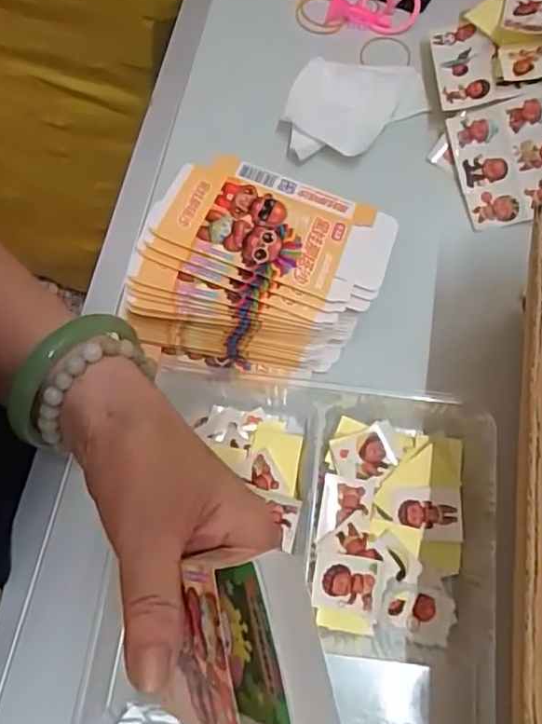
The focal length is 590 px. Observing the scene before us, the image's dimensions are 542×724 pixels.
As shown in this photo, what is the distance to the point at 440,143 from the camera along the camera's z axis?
1.405ft

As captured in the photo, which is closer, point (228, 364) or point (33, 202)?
point (228, 364)

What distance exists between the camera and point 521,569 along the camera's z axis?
244 mm

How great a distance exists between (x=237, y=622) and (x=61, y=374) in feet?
0.442

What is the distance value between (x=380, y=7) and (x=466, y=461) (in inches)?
15.14

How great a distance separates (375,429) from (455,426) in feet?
0.175

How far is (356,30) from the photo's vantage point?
18.61 inches

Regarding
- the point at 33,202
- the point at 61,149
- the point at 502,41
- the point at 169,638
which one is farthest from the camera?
the point at 33,202

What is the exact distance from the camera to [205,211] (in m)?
0.374

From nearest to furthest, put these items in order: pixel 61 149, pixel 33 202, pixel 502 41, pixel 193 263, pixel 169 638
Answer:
pixel 169 638 → pixel 193 263 → pixel 502 41 → pixel 61 149 → pixel 33 202

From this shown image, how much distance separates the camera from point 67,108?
712mm

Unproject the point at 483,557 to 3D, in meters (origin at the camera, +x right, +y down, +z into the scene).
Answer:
(0.125, 0.111, 0.354)

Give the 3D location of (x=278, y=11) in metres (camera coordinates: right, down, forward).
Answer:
(0.007, -0.310, 0.488)

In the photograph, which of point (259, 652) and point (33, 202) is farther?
point (33, 202)

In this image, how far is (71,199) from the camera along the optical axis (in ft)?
2.815

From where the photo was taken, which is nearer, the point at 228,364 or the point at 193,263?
the point at 193,263

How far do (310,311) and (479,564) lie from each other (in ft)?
0.580

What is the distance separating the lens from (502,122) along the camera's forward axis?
411mm

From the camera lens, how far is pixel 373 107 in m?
0.434

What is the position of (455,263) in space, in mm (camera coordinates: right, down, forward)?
(143, -78, 443)

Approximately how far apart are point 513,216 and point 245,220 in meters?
0.201

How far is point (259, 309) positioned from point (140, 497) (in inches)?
6.01

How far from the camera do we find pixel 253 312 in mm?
364
